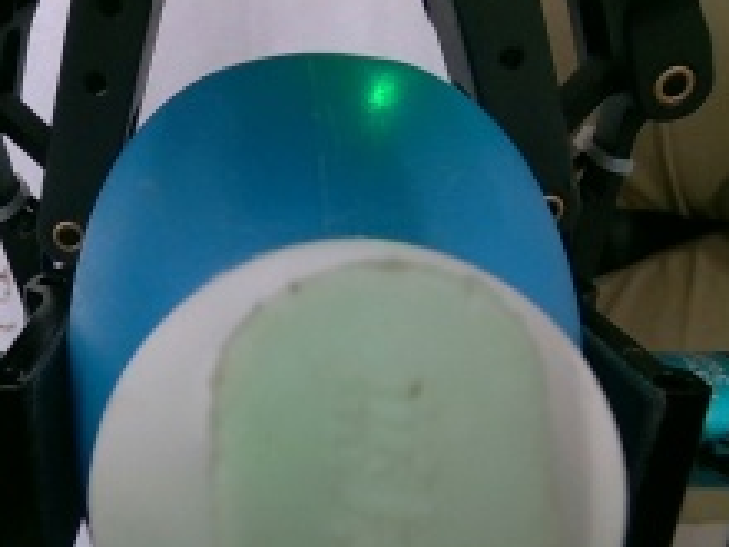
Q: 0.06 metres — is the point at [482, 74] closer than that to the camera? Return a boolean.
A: False
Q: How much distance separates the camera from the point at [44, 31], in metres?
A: Roughly 0.274 metres
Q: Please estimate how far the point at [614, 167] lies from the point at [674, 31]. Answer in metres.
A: Roughly 0.022 metres
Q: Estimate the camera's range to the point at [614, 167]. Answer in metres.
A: Roughly 0.115 metres
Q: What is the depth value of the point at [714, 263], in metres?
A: Roughly 0.481 metres
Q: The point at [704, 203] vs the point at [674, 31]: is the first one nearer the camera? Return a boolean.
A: False
